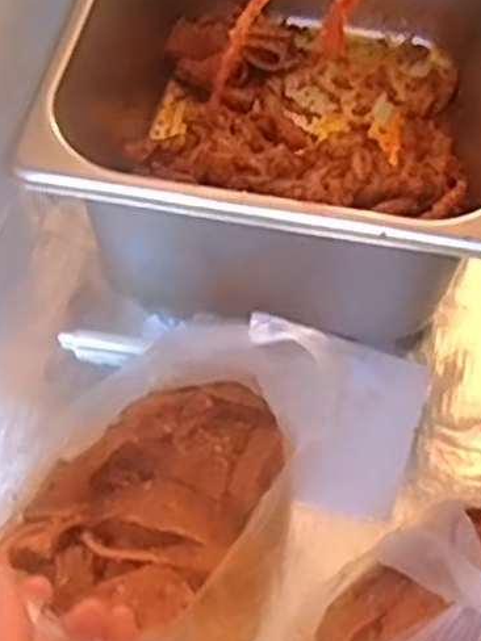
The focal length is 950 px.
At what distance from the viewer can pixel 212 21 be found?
703 mm

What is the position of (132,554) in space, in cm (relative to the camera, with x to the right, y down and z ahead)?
(-5.1, 11.1, 46.3)

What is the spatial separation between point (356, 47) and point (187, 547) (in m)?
0.42

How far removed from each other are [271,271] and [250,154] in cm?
8.0

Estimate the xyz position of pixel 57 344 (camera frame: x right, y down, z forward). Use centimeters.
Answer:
(-10.8, 1.4, 57.3)

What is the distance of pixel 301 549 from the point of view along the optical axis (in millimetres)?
513

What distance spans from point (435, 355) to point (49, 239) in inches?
10.01

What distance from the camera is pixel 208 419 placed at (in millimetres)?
507

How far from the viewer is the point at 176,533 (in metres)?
0.47

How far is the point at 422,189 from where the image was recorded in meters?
0.57

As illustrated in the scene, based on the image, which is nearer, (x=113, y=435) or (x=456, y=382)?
(x=113, y=435)

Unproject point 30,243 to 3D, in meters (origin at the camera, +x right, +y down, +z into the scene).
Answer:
(-0.132, -0.049, 0.608)

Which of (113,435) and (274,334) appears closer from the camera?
(274,334)

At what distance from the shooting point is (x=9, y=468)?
533 millimetres

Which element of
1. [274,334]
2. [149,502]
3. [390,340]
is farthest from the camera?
[390,340]

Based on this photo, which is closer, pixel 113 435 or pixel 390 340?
pixel 113 435

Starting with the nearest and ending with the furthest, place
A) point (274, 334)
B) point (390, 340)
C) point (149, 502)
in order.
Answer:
point (274, 334)
point (149, 502)
point (390, 340)

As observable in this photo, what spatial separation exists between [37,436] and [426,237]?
0.25m

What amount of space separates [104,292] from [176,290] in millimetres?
53

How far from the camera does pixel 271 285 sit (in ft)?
1.86

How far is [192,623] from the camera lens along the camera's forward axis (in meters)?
0.42

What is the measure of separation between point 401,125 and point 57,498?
1.178ft

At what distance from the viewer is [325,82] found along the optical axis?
69.9 cm
